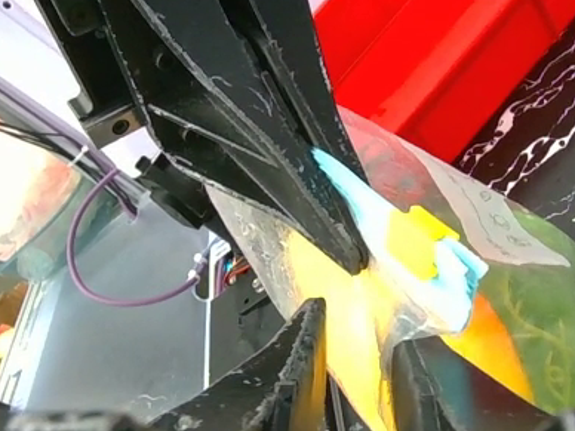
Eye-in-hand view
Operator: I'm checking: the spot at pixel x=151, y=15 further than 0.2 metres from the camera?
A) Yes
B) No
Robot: B) No
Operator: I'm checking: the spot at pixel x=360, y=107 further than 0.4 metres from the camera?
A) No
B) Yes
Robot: B) Yes
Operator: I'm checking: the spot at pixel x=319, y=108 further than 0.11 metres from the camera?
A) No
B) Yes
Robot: B) Yes
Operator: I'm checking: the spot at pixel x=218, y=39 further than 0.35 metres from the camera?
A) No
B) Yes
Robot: A) No
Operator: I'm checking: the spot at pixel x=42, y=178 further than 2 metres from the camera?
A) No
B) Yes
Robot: A) No
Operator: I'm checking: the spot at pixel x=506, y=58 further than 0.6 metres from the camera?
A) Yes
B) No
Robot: B) No
